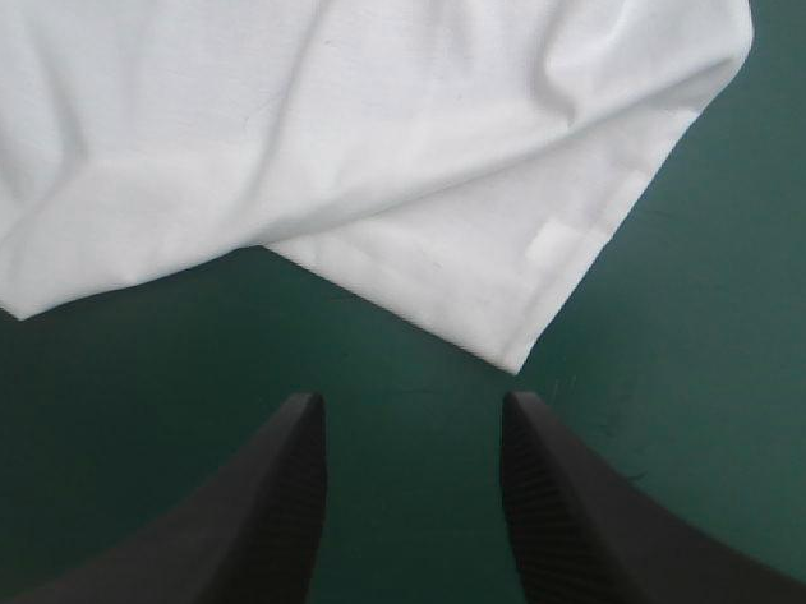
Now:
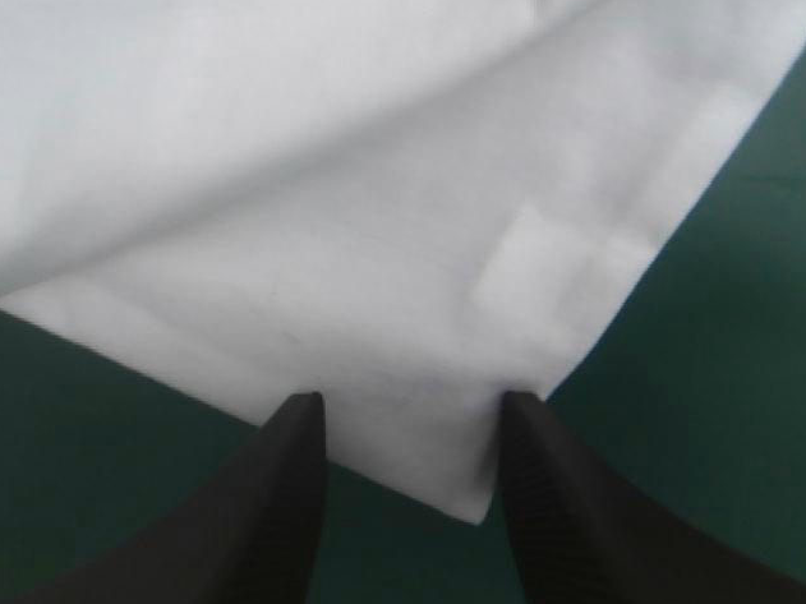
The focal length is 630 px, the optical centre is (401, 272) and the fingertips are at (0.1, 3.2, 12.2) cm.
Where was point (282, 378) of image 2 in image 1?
[429, 286]
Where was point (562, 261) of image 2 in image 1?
[567, 240]
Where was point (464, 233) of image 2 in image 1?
[523, 225]
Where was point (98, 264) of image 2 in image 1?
[343, 226]
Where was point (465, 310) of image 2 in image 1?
[521, 260]
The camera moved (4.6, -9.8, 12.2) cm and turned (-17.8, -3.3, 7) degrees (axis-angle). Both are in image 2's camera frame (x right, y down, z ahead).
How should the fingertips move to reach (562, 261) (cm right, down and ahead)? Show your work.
In image 1: (567, 240)
Lens distortion: small
Without the rotation = (567, 240) rotated by (17.8, 3.3, -7) degrees = (602, 7)
Shift in y = 7 − 261 = -254 px
Pixels from centre = 7 − 272 = -265 px
Depth = (focal length × move down − pixels from centre × move ahead) ÷ shift = (630 × (-9.8) − (-265) × 12.2) ÷ (-254) = (-6174 − (-3233)) ÷ (-254) = -2941 ÷ (-254) = 11.6 cm
Right of the camera = (x − centre x) × depth ÷ focal length = (562 − 401) × 11.6 ÷ 630 = 3.0 cm
Down from the camera = (y − centre y) × depth ÷ focal length = (261 − 272) × 11.6 ÷ 630 = -0.2 cm
Offset = (right, down, depth) − fingertips = (3.0, -0.2, 11.6) − (0.1, 3.2, 12.2) = (2.9, -3.4, -0.6) cm
Between the fingers? no
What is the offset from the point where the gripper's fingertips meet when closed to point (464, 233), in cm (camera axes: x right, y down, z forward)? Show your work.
In image 1: (523, 225)
Lens distortion: small
Without the rotation = (523, 225) rotated by (17.8, 3.3, -7) degrees = (553, -4)
Shift in y = -4 − 233 = -237 px
Pixels from centre = -4 − 272 = -276 px
Depth = (focal length × move down − pixels from centre × move ahead) ÷ shift = (630 × (-9.8) − (-276) × 12.2) ÷ (-237) = (-6174 − (-3367.2)) ÷ (-237) = -2806.8 ÷ (-237) = 11.8 cm
Right of the camera = (x − centre x) × depth ÷ focal length = (464 − 401) × 11.8 ÷ 630 = 1.2 cm
Down from the camera = (y − centre y) × depth ÷ focal length = (233 − 272) × 11.8 ÷ 630 = -0.7 cm
Offset = (right, down, depth) − fingertips = (1.2, -0.7, 11.8) − (0.1, 3.2, 12.2) = (1.1, -3.9, -0.4) cm
Between the fingers? no
